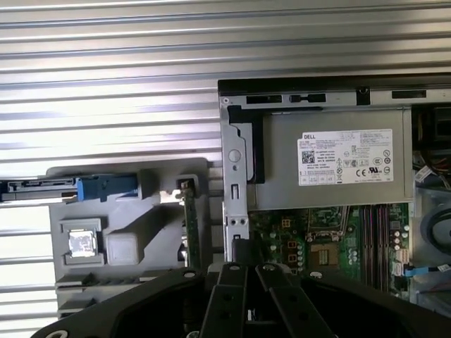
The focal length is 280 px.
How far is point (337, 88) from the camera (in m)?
0.211
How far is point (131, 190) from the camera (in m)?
0.327
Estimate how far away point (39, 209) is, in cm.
38.0
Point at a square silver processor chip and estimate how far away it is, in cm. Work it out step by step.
Position in the image: (82, 239)
Endpoints: (69, 243), (96, 243)
Apparent size = 96 - 69 = 27 px
Physical size: about 3.5 cm
Depth = focal length * physical size / apparent size = 280 * 3.5 / 27 = 36.3 cm
